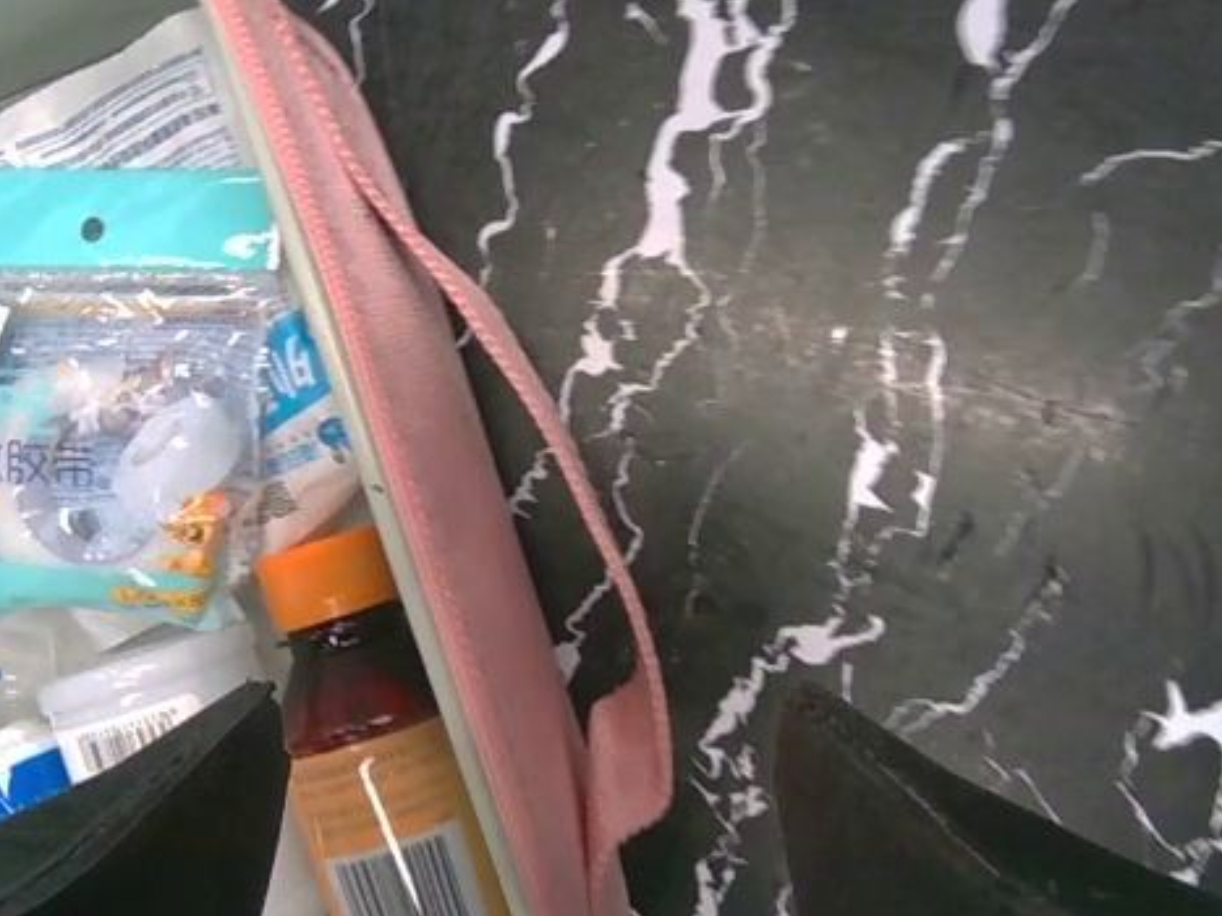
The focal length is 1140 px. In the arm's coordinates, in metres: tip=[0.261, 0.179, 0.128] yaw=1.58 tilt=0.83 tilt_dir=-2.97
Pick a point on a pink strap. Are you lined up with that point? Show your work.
Pink strap: pixel (626, 734)
Spot straight below the gripper: (582, 604)
Offset right in the image ≈ 0.011 m
Offset up in the image ≈ -0.029 m
Image right, in the arm's axes = (cos(yaw), sin(yaw)) = (cos(1.58), sin(1.58)) = (-0.009, 1.000)
Image up, in the arm's axes = (-sin(yaw), cos(yaw)) = (-1.000, -0.009)
Move = offset right · image right + offset up · image up = 0.011 · (-0.009, 1.000) + (-0.029) · (-1.000, -0.009) = (0.029, 0.011) m
Target = tip + move = (0.261, 0.179) + (0.029, 0.011) = (0.290, 0.190) m
Distance to move = √(0.029² + 0.011²) = 0.031 m
Lined up (within 0.02 m)? 0.031 ≥ 0.02, so no
